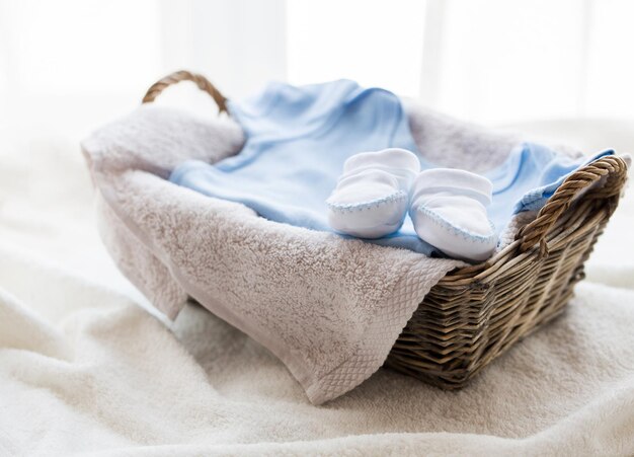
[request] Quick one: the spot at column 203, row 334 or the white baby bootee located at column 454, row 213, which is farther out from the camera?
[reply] The spot at column 203, row 334
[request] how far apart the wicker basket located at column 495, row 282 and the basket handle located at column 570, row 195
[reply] 0.093 metres
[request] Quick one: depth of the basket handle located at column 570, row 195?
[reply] 0.988 metres
